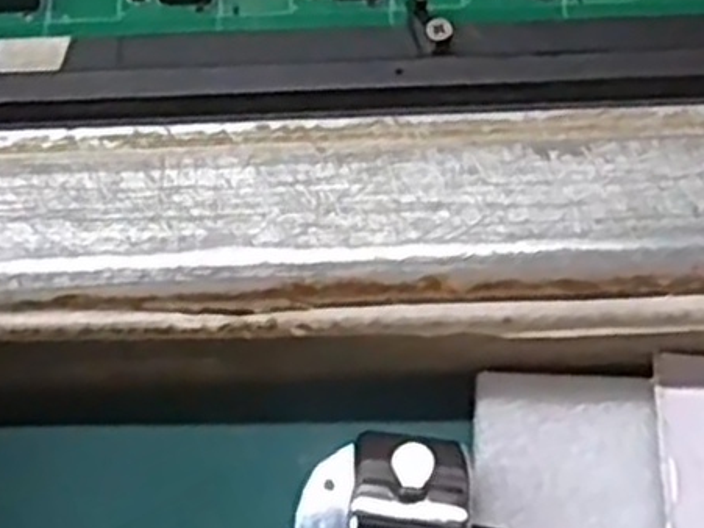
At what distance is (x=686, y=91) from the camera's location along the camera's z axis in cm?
30.9

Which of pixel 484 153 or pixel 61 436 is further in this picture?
pixel 61 436

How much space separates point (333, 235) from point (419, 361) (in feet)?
0.199

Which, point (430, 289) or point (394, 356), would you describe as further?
point (394, 356)

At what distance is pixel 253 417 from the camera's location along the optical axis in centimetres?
33.1

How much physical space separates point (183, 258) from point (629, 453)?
0.134 meters

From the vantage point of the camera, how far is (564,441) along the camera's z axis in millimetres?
319

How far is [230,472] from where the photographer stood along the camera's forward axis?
0.329 m

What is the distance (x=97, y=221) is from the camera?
0.285 meters

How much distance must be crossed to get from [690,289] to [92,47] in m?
0.174

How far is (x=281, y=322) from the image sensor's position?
0.285 m

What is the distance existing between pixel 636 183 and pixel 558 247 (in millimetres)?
27

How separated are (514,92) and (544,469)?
0.102 meters

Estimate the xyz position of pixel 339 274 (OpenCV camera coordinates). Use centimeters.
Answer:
(-0.3, 0.2, 28.2)

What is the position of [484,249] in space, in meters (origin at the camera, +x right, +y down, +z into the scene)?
(0.033, -0.004, 0.283)

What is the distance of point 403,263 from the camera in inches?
11.08

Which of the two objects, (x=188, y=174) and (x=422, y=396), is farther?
(x=422, y=396)

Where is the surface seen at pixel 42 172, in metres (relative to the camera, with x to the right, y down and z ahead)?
(-0.079, -0.023, 0.290)

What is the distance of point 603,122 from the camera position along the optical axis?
30.0cm

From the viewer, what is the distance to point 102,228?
0.284m

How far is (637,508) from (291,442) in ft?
0.316
